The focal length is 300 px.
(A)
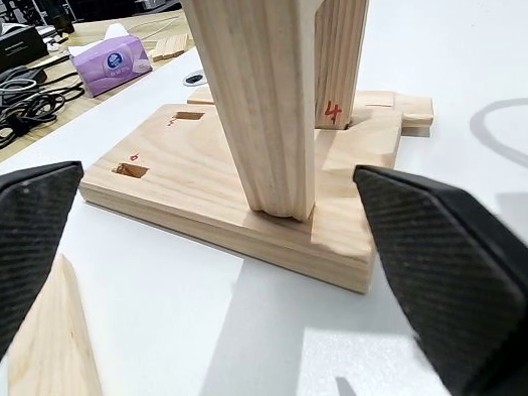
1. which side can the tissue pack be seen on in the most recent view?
left
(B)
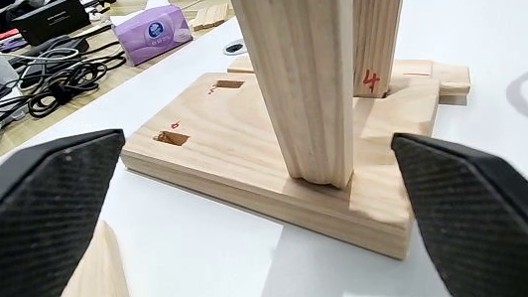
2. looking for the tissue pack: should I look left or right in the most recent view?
left
